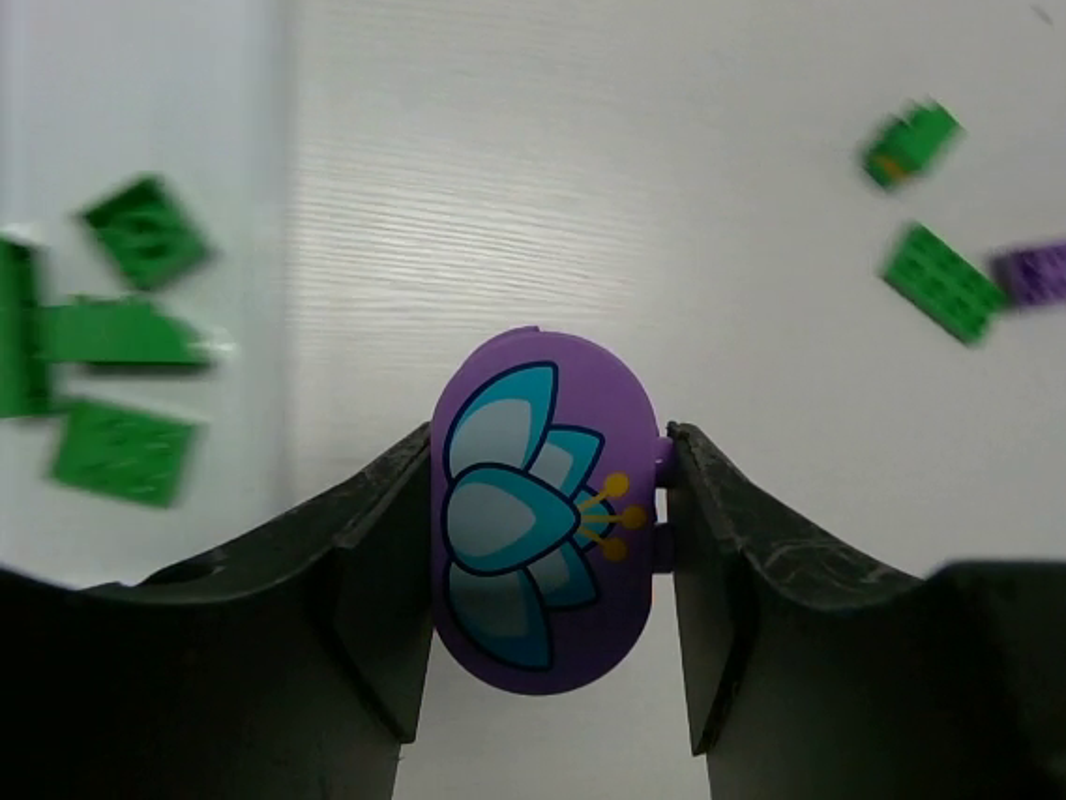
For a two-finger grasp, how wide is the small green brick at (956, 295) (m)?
0.033 m

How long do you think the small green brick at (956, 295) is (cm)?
6.1 cm

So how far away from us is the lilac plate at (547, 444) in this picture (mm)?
124 mm

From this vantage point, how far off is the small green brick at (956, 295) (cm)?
36.9 cm

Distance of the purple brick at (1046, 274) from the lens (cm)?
37.2 cm

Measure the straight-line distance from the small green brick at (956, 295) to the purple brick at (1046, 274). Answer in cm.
4.9 cm

